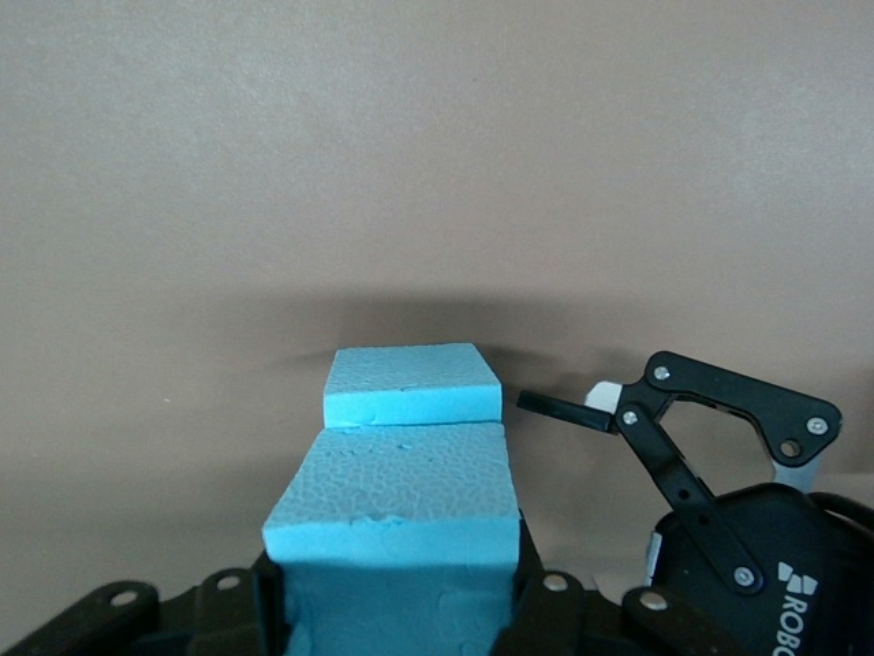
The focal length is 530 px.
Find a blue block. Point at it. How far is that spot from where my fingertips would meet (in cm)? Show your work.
Where the fingertips would meet: pixel (408, 534), depth ≈ 16.4 cm
Blue block: pixel (441, 383), depth ≈ 17.2 cm
Forward = object depth - fingertip depth = 17.2 - 16.4 = 0.8 cm
Right of the fingertips ≈ 1.1 cm
Down from the fingertips ≈ -4.6 cm
Total distance = √(forward² + right² + down²) = √(0.8² + 1.1² + (-4.6)²) = 4.8 cm
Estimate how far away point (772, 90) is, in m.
0.226
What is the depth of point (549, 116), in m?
0.214
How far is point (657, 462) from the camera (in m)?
0.164
